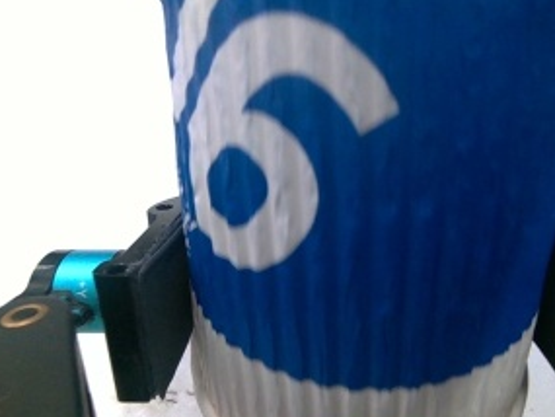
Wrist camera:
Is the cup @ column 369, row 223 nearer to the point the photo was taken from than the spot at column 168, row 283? yes
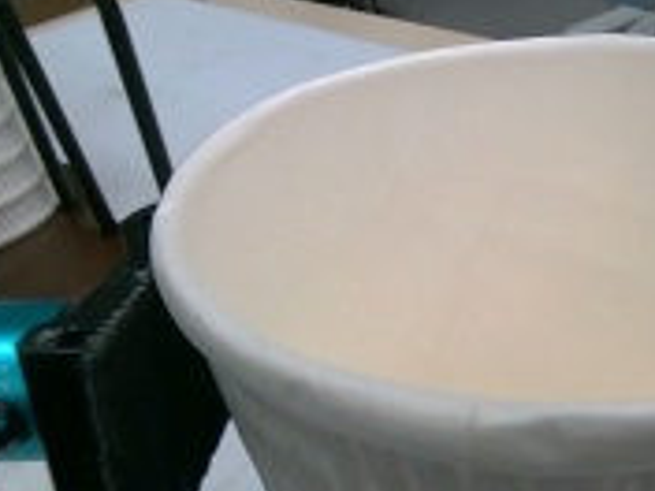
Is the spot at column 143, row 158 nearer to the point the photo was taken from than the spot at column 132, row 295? no
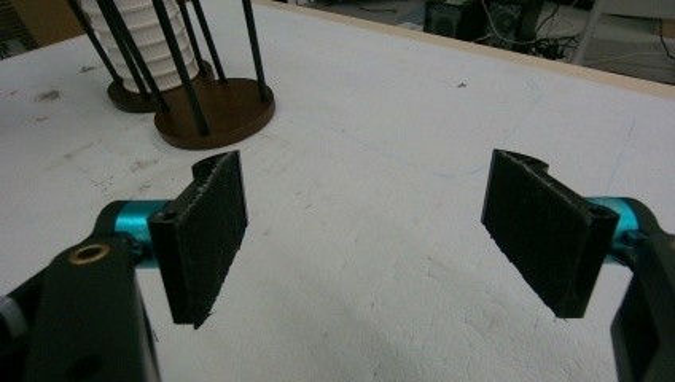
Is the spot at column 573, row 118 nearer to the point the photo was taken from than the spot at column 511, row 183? no
